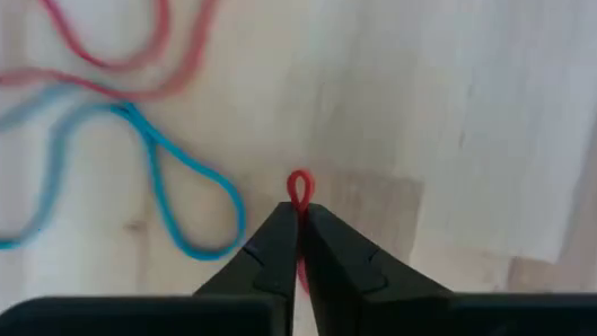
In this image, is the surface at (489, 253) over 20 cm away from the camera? no
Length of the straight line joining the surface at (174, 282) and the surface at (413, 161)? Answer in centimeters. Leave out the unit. 9.1
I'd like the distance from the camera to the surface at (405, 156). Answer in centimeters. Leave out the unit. 11.7
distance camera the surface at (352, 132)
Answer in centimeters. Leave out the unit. 11.7
